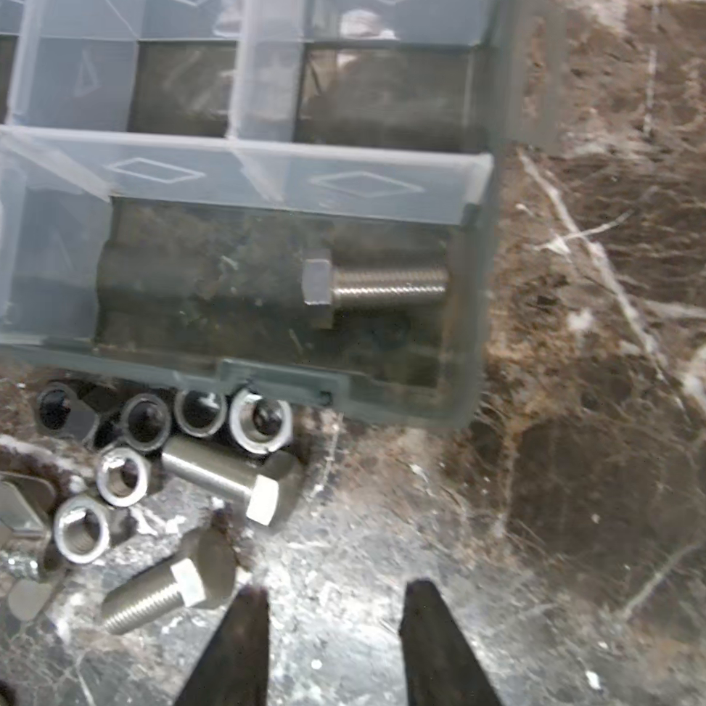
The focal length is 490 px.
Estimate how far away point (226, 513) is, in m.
0.19
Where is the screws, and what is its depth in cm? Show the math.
Position in the image: (159, 593)
Edge pixels: (101, 611), (236, 556)
Size in pixels = sqrt((236 - 101)**2 + (611 - 556)**2) = 146 px
Real size ~ 5.2 cm
Depth = focal length * real size / size in pixels = 490 * 5.2 / 146 = 17.5 cm
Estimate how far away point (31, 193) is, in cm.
16.0
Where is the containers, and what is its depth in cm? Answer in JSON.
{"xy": [236, 178], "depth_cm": 16.3}
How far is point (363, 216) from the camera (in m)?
0.19
